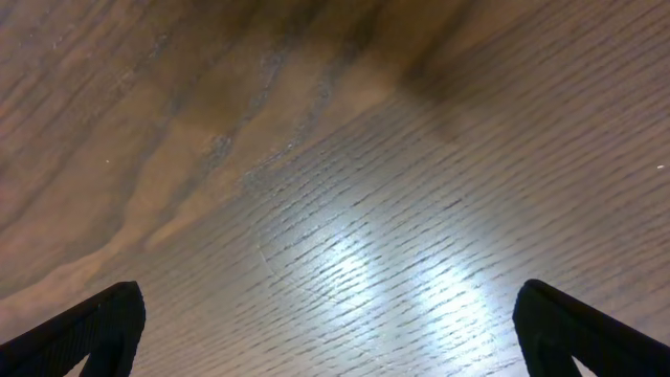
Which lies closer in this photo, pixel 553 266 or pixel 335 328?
pixel 553 266

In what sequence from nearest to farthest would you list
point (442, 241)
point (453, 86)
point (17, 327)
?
point (453, 86), point (442, 241), point (17, 327)

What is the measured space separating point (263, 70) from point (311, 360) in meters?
0.15

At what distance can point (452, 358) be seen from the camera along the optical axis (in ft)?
0.55

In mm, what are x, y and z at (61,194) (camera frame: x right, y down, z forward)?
(-131, 4, 163)

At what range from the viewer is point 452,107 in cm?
12.9

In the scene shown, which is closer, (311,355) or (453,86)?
(453,86)

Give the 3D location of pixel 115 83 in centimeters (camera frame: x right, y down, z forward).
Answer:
(-9.1, -4.4, 14.2)

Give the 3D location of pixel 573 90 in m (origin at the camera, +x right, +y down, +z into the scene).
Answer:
(0.088, -0.035, 0.122)

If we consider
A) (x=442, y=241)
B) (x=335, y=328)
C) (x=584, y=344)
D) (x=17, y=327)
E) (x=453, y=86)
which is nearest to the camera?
(x=584, y=344)

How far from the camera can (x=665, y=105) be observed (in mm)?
121

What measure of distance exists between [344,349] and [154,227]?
0.11m

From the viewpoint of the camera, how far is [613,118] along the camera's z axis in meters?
0.12

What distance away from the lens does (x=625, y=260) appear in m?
0.14

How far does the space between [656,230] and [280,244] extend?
15.7 centimetres

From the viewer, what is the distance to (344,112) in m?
0.14

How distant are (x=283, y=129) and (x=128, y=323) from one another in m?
0.09

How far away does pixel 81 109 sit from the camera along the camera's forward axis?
147 millimetres

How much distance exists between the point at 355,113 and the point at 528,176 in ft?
0.24

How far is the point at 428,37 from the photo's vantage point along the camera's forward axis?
122 millimetres

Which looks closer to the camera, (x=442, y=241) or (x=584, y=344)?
(x=584, y=344)

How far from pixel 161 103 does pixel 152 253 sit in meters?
0.08

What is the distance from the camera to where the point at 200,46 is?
0.13 meters
